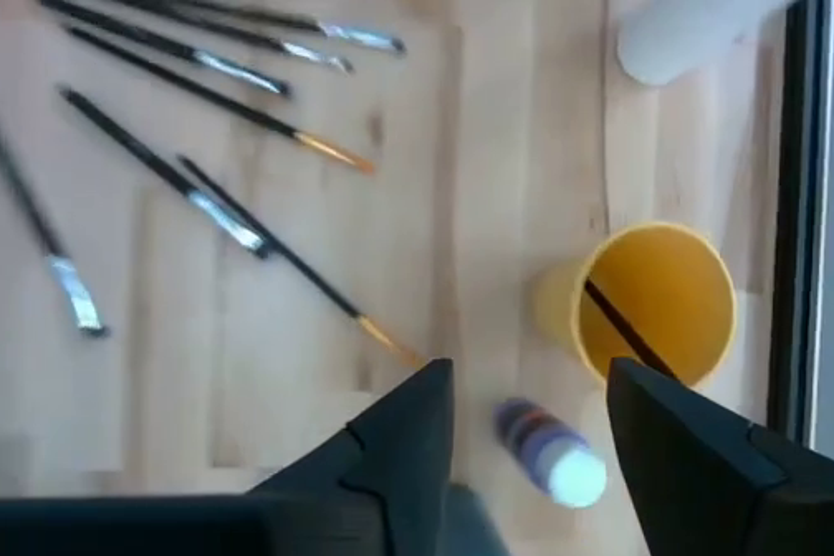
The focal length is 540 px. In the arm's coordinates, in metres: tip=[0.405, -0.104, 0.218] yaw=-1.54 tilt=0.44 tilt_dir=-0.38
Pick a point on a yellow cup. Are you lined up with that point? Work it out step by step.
Yellow cup: pixel (654, 267)
Where the gripper would land: (441, 340)
Error right in the image ≈ 0.103 m
Error up in the image ≈ 0.040 m
Image right, in the arm's axes = (cos(yaw), sin(yaw)) = (cos(-1.54), sin(-1.54)) = (0.031, -1.000)
Image up, in the arm's axes = (-sin(yaw), cos(yaw)) = (1.000, 0.031)
Move = error right × image right + error up × image up = 0.103 × (0.031, -1.000) + 0.040 × (1.000, 0.031) = (0.043, -0.102) m
Target = tip + move = (0.405, -0.104) + (0.043, -0.102) = (0.448, -0.206) m
Length of the move = √(0.043² + (-0.102)²) = 0.111 m
Lined up (within 0.02 m)? 0.111 ≥ 0.02, so no
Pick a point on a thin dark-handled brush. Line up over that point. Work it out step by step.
Thin dark-handled brush: pixel (85, 311)
Where the gripper would land: (441, 340)
Error right in the image ≈ -0.191 m
Error up in the image ≈ 0.017 m
Image right, in the arm's axes = (cos(yaw), sin(yaw)) = (cos(-1.54), sin(-1.54)) = (0.031, -1.000)
Image up, in the arm's axes = (-sin(yaw), cos(yaw)) = (1.000, 0.031)
Move = error right × image right + error up × image up = -0.191 × (0.031, -1.000) + 0.017 × (1.000, 0.031) = (0.011, 0.192) m
Target = tip + move = (0.405, -0.104) + (0.011, 0.192) = (0.416, 0.088) m
Length of the move = √(0.011² + 0.192²) = 0.192 m
Lined up before moving (within 0.02 m)? 0.192 ≥ 0.02, so no
